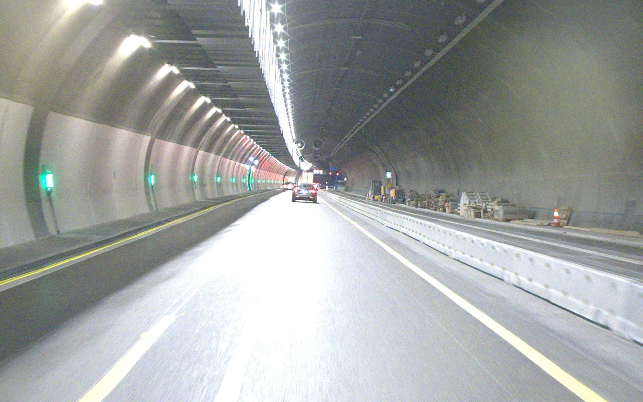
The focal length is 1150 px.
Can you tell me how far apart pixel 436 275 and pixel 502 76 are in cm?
3157

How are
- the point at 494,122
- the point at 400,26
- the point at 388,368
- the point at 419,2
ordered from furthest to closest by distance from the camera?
the point at 494,122 → the point at 400,26 → the point at 419,2 → the point at 388,368

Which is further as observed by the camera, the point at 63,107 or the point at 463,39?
the point at 463,39

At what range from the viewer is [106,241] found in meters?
25.9

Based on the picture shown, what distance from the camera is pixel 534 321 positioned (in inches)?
489

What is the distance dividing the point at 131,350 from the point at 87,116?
21.2 meters

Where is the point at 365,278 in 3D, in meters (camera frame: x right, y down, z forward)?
(0.71, 1.25, 17.67)

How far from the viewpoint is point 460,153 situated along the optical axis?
77998 mm

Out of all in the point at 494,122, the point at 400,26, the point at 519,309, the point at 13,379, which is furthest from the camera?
the point at 494,122

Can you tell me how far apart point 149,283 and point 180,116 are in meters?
32.3

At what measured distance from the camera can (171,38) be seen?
33847mm

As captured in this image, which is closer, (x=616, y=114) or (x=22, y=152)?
(x=22, y=152)

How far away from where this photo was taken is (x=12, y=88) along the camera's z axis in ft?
74.5

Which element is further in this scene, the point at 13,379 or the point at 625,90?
the point at 625,90

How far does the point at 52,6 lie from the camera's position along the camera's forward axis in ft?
72.2

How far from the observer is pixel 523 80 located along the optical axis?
1816 inches

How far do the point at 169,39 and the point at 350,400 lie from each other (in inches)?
1059

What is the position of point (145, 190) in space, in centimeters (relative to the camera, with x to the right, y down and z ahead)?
(-652, -24, 4305)

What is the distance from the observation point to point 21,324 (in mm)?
12035

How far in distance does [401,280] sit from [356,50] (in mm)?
40171

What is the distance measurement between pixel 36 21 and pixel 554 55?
2183 centimetres

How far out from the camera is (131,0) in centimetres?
2655

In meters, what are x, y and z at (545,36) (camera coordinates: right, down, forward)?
(7.43, -5.23, 37.66)
